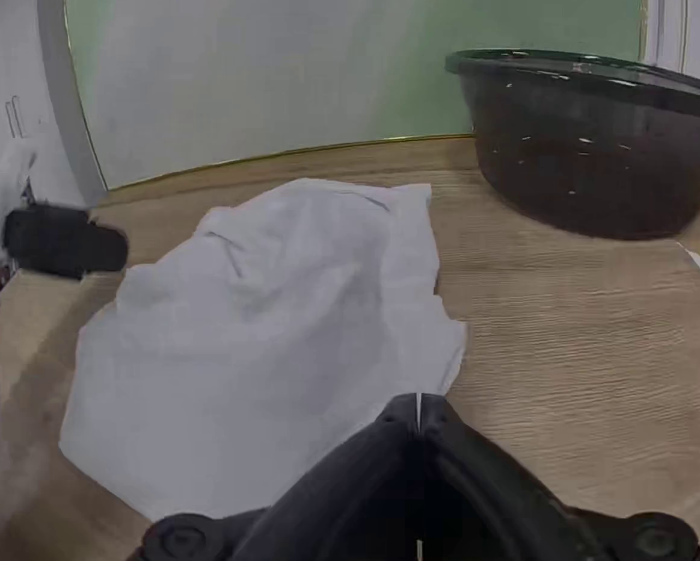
Prompt: For this image, determine the depth of the spot at pixel (612, 113). (Unit: millimetres) Answer in JSON.
Response: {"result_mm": 170}

Prompt: How far back from the lens is the spot at pixel (586, 360)? (Unit: millimetres) Answer in JSON.
Response: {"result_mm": 175}

Prompt: As seen in the photo, which lies farther from the camera: the spot at pixel (666, 38) or the spot at pixel (326, 38)? Answer in JSON.
Response: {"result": "spot at pixel (666, 38)"}

